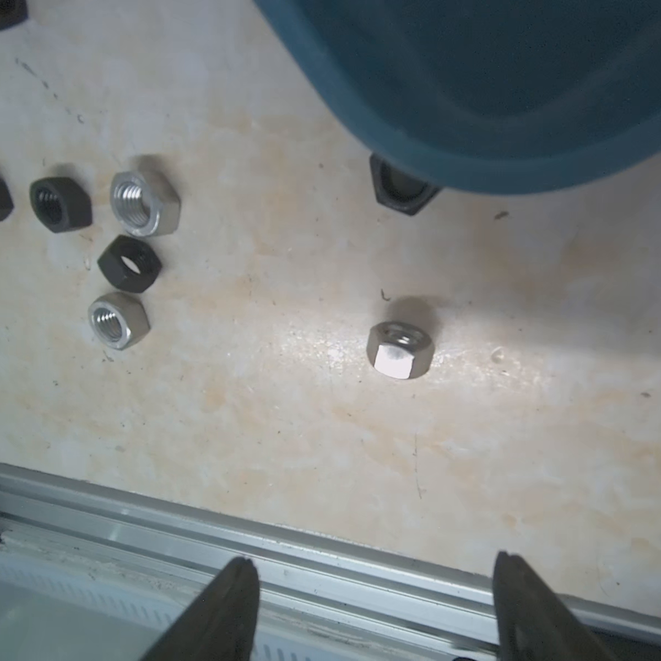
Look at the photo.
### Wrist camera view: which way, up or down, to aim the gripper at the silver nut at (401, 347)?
up

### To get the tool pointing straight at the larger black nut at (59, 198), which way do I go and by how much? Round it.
left 14 cm / up 7 cm

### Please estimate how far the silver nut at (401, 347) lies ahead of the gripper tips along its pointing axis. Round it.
7 cm

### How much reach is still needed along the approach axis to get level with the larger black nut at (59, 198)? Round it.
11 cm

